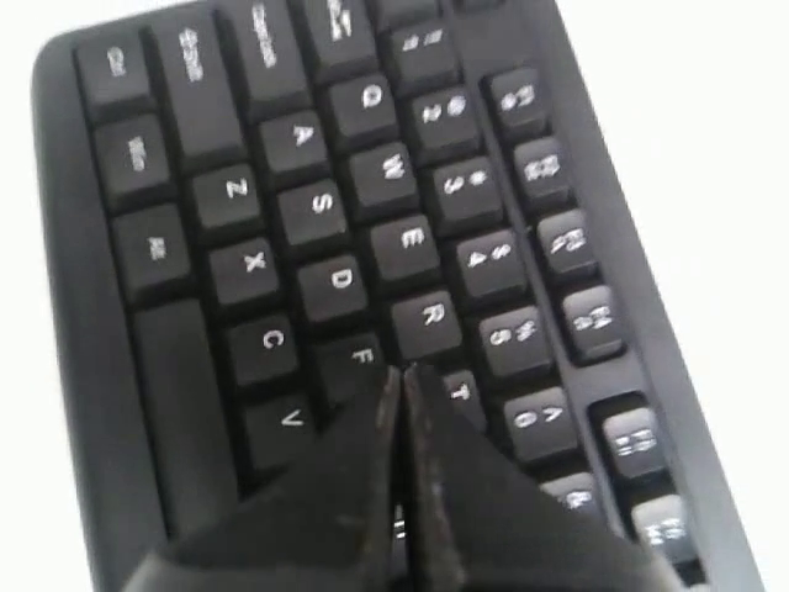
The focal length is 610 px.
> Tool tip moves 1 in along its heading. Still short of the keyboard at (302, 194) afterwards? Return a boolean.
true
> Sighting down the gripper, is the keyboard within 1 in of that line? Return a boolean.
false
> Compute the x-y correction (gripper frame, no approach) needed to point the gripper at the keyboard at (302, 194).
left 0.9 in and up 1.5 in
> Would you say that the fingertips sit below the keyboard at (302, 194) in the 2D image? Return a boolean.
true
